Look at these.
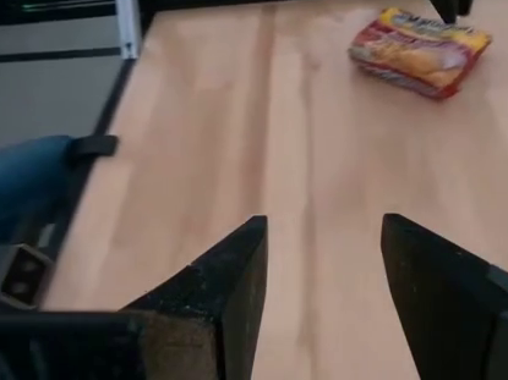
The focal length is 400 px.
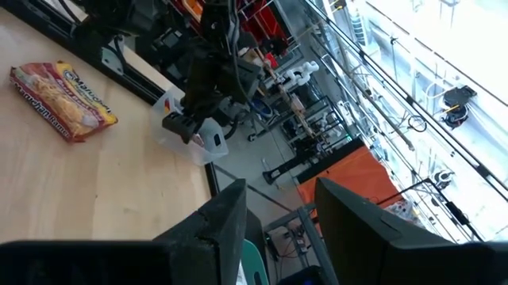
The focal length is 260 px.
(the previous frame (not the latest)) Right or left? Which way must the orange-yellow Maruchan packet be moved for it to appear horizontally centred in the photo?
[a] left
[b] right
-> [a]
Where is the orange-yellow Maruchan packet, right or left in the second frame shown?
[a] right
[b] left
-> [b]
